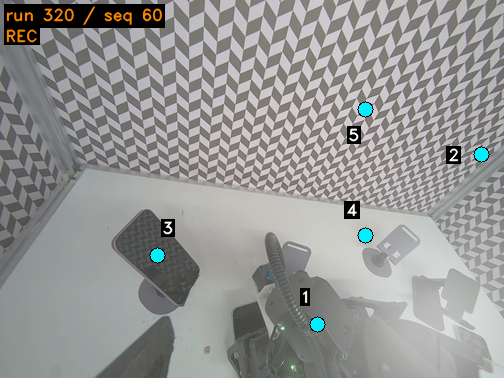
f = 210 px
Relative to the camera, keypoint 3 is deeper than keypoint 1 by 15 centimeters.
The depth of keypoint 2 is 62 centimeters.
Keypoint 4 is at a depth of 62 centimeters.
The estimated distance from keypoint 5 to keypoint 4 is 33 centimeters.
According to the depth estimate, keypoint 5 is 52 centimeters from the camera.
